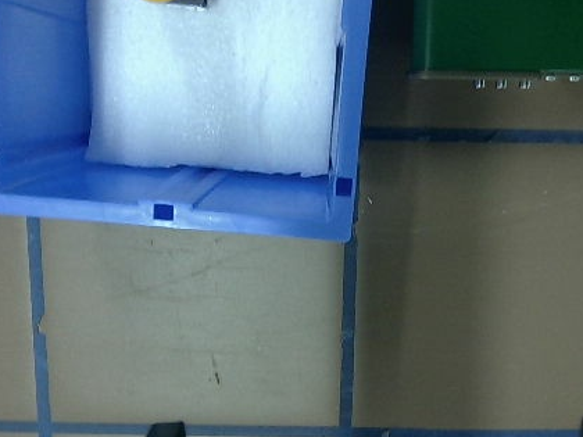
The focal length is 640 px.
Operator: Which one is closer up, the spot at (548,52) or the spot at (578,142)?
Robot: spot at (548,52)
Operator: Find the depth of the spot at (490,190). Answer in cm. Digits only.
Robot: 46.3
Operator: Depth reading at the spot at (0,76)? Answer in cm. Digits only.
Robot: 34.2
Operator: Need depth of the spot at (573,210) from the camera. Answer in cm. Digits only.
Robot: 46.3
Operator: what is distance of the spot at (170,40) to the camera
Answer in cm. Digits only.
Robot: 42.5
